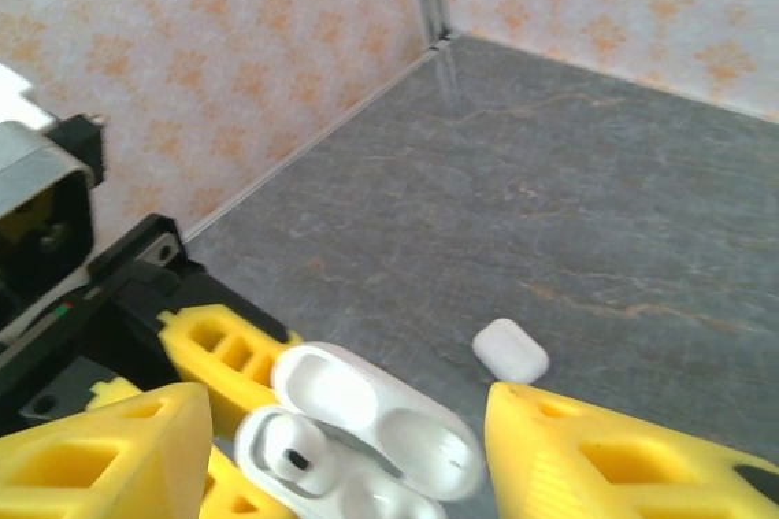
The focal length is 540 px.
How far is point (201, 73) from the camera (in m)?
0.699
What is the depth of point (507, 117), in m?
0.677
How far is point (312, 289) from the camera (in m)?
0.576
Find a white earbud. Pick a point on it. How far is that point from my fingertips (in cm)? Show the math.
Where the fingertips would meet: at (348, 406), depth ≈ 9.3 cm
White earbud: at (300, 456), depth ≈ 13.3 cm
Forward = object depth - fingertip depth = 13.3 - 9.3 = 4.0 cm
Right of the fingertips ≈ -1.2 cm
Down from the fingertips ≈ 2.8 cm
Total distance = √(forward² + right² + down²) = √(4.0² + (-1.2)² + 2.8²) = 5.0 cm
